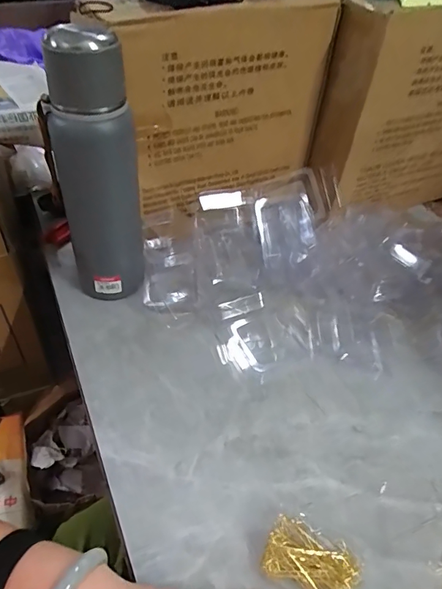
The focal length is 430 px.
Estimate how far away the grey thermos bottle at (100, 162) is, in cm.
46.2
